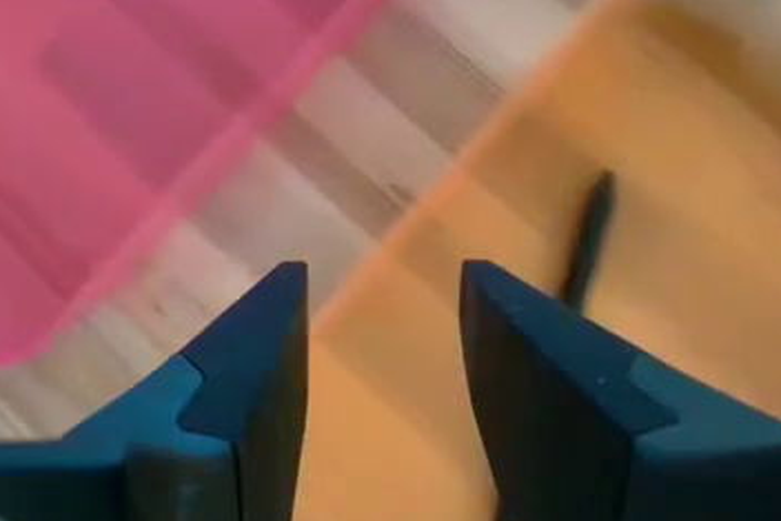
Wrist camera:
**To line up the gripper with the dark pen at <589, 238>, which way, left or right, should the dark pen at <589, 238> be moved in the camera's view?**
Left.

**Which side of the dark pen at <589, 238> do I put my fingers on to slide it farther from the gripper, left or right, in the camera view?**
Left.

